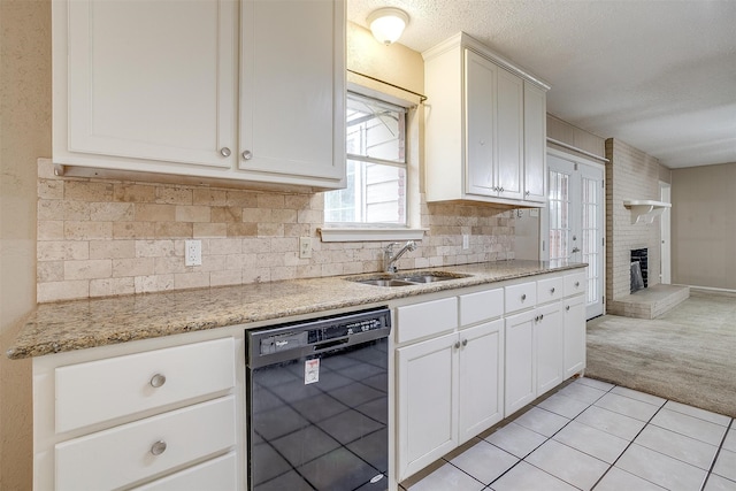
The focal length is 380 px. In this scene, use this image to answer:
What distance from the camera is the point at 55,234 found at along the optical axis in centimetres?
142

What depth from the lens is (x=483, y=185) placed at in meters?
2.64

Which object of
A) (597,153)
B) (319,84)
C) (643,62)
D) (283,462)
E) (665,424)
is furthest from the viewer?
(597,153)

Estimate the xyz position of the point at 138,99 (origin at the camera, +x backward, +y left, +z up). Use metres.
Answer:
(-1.28, 0.78, 0.49)

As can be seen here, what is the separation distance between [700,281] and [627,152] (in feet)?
12.4

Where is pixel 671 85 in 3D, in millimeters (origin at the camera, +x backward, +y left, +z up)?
(-3371, -2695, 1422)

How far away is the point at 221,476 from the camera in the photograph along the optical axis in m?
1.19

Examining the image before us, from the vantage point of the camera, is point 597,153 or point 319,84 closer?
point 319,84

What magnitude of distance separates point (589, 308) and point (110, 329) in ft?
17.2

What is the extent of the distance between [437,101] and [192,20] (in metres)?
1.72

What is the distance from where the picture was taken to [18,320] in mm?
1365

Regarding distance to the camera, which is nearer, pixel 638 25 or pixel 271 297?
pixel 271 297

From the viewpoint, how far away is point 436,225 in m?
2.82

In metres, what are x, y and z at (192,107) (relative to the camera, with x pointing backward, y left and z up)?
(-1.39, 0.64, 0.51)

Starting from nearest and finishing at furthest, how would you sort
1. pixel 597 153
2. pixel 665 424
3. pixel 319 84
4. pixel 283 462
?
1. pixel 283 462
2. pixel 319 84
3. pixel 665 424
4. pixel 597 153

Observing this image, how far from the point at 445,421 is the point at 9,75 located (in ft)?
7.48

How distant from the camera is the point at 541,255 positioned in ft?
12.8

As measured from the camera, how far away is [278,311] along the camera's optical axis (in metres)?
1.30

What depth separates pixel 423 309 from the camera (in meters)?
1.77

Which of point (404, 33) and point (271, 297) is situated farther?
point (404, 33)

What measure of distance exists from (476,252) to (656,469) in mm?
1733

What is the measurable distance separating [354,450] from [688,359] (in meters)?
3.50

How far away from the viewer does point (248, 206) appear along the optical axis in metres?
1.88
